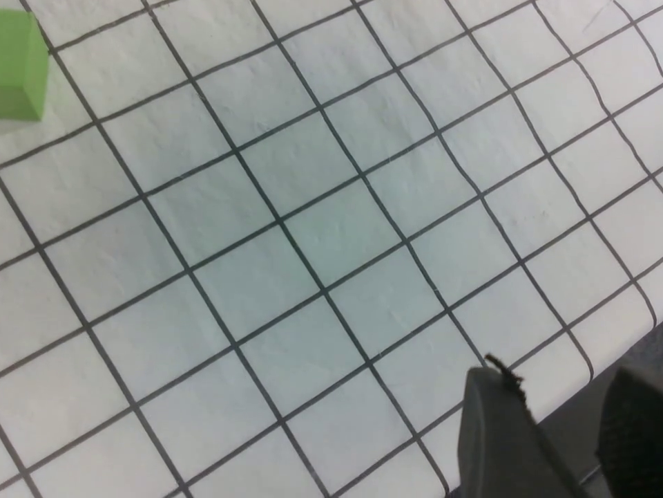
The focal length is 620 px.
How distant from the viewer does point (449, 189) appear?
326 mm

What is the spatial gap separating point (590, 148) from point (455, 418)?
0.17 m

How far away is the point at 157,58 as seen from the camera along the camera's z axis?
301 millimetres

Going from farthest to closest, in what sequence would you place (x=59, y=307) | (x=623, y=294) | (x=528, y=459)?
(x=623, y=294) > (x=59, y=307) > (x=528, y=459)

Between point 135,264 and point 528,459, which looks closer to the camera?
point 528,459

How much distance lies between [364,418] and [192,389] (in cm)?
8.0

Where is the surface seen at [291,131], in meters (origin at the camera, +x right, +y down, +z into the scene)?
(-0.020, -0.058, 0.311)

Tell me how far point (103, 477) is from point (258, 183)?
147mm

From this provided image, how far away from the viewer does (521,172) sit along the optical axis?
0.34 metres

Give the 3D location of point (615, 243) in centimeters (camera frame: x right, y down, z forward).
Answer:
(15.3, -0.3, 34.3)

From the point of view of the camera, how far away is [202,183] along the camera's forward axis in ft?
0.96

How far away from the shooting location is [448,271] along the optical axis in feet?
1.03

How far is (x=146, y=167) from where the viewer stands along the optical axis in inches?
11.37

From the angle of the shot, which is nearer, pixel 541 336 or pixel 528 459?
pixel 528 459

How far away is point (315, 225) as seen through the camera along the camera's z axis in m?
0.30

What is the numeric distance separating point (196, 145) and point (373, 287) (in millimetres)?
109

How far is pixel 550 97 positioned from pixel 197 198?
0.670 feet

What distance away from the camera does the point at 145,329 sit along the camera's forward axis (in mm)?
273

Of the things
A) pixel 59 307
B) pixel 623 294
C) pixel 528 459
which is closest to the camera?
pixel 528 459

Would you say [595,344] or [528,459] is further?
[595,344]

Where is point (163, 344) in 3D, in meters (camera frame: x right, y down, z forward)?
(-0.074, 0.042, 0.274)

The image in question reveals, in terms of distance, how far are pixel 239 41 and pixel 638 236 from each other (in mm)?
237

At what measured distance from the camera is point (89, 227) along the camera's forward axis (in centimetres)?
27.7
